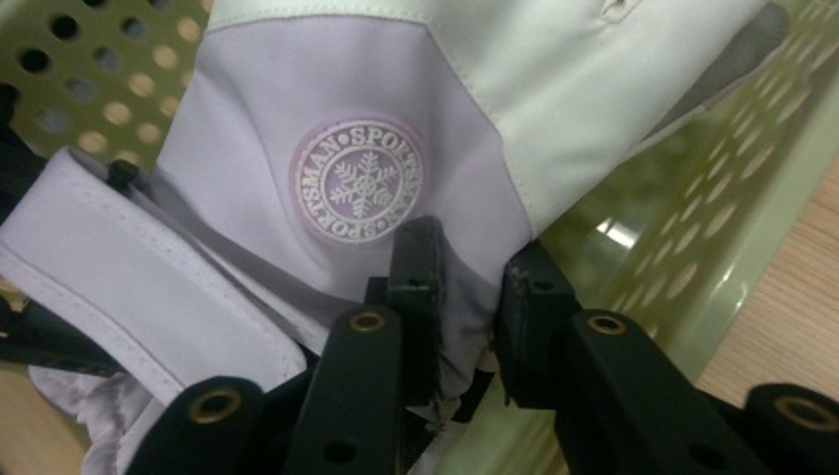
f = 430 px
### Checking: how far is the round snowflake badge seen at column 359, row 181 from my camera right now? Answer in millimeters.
88 mm

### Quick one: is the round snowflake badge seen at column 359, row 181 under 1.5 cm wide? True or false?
false

